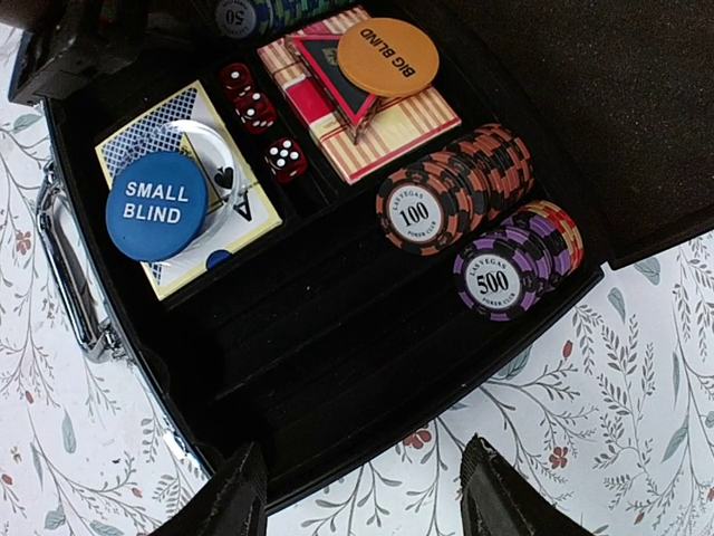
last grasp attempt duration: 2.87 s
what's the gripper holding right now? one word Nothing
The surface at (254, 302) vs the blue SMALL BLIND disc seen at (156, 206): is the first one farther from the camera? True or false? True.
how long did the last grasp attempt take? The last grasp attempt took 2.87 s.
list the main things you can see There's an open black case with poker chips, playing cards, red dice and blind discs, sitting on a floral-patterned surface, plus the gripper fingers.
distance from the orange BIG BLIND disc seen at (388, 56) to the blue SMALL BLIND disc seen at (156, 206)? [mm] 122 millimeters or so.
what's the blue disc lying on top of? The blue disc is on top of a clear round disc and the playing cards on the left.
